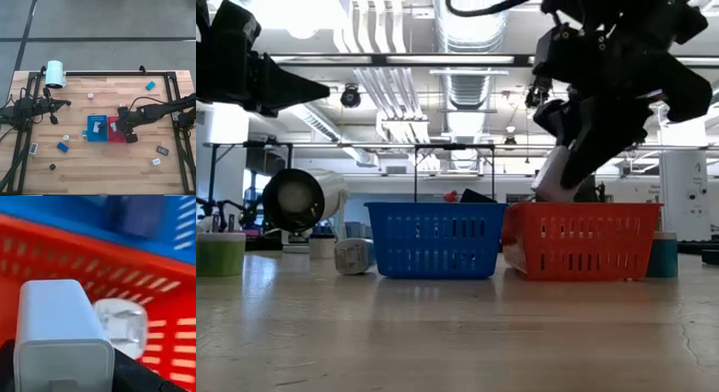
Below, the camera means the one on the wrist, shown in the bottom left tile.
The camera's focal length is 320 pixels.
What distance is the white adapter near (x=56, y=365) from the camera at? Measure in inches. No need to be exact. Approx. 3 inches.
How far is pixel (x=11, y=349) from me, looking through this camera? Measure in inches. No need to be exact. Approx. 4 inches.
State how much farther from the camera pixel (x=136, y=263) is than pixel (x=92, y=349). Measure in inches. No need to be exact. Approx. 3 inches.
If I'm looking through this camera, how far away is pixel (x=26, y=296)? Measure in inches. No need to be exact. Approx. 4 inches.
